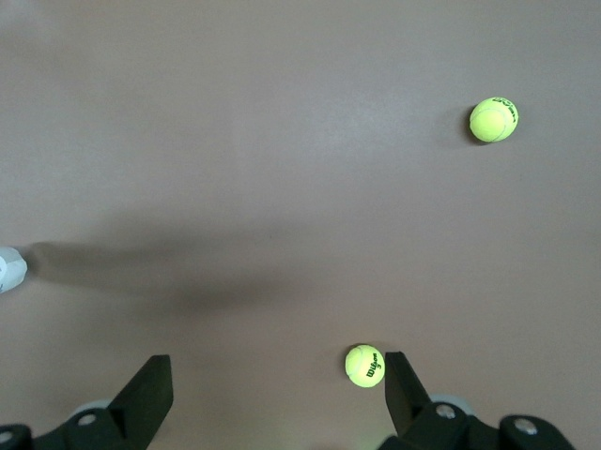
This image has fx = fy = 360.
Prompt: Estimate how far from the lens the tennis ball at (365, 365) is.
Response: 603 millimetres

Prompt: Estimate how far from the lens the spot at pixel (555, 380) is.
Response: 662 millimetres

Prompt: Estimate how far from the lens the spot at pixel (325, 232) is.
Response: 627 millimetres

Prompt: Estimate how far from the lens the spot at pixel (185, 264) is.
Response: 640 millimetres

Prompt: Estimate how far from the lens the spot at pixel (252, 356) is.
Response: 664 millimetres

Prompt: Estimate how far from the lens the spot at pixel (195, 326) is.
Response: 657 millimetres

